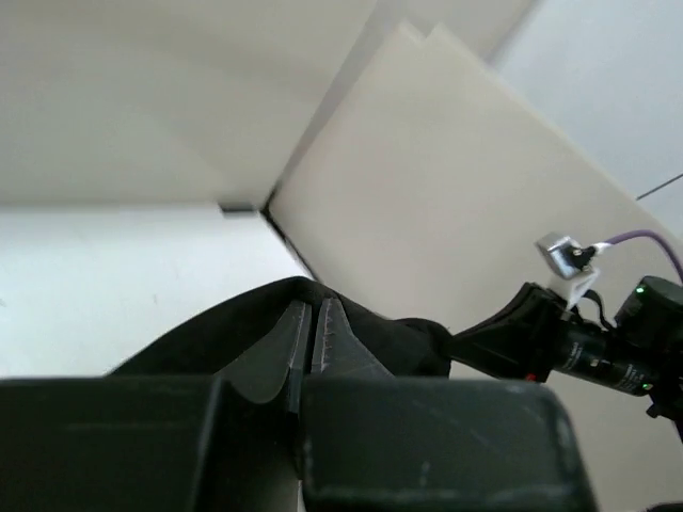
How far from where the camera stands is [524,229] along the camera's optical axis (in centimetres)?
79.0

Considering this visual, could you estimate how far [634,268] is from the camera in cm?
69.9

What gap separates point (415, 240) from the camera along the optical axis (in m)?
0.92

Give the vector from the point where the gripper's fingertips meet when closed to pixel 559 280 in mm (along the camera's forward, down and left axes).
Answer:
(265, 3, -231)

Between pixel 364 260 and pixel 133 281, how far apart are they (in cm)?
51.4

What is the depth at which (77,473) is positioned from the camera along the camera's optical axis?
3.0 centimetres

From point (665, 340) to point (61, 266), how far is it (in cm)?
74.4

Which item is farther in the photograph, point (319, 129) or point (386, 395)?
point (319, 129)

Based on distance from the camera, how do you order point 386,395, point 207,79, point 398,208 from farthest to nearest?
point 398,208, point 207,79, point 386,395

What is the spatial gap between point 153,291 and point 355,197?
0.51 meters

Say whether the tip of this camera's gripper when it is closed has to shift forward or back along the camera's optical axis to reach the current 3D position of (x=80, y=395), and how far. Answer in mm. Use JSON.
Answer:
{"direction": "back", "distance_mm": 116}

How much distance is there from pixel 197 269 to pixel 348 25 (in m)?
0.56

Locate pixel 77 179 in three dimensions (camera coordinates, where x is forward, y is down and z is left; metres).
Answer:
(0.690, -0.134, 0.425)

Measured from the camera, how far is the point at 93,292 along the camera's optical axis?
61.1 centimetres

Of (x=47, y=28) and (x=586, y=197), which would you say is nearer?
(x=47, y=28)

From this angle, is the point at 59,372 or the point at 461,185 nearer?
the point at 59,372

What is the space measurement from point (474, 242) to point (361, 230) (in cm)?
26.5

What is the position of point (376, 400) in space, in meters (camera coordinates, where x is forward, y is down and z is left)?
(0.033, 0.011, -0.003)

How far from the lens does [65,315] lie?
1.847 feet

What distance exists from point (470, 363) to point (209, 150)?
65.0 cm

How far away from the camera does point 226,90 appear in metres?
0.75

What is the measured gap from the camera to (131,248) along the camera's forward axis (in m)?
0.71

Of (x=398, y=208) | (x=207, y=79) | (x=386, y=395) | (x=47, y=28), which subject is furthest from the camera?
(x=398, y=208)

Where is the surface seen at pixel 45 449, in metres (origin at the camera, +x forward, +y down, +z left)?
(0.031, 0.014, 0.022)

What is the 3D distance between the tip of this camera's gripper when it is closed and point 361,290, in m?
0.87

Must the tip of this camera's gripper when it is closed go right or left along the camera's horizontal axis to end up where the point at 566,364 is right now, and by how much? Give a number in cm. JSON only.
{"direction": "right", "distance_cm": 23.4}

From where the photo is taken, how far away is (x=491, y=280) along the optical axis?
83.8cm
